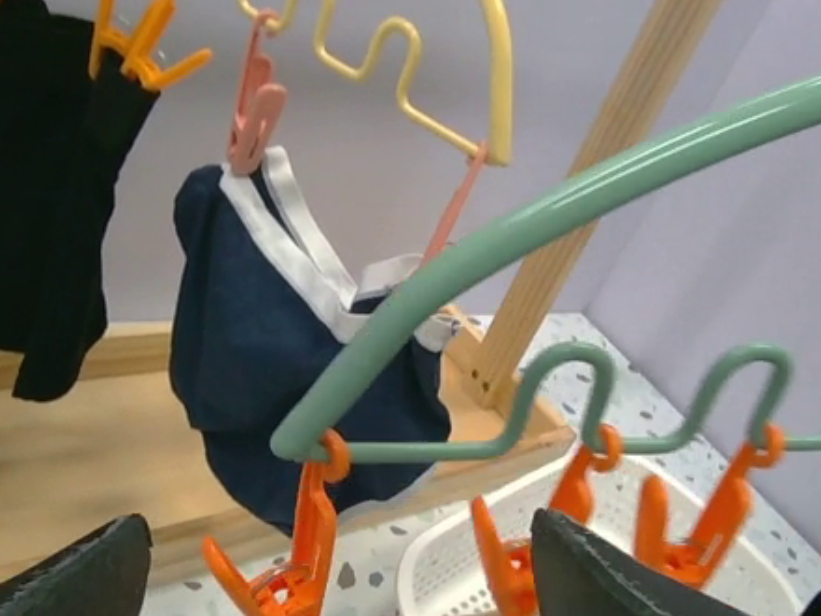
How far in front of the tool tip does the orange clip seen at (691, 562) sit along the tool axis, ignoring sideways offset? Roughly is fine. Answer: 2 cm
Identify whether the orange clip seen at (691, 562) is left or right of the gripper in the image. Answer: right
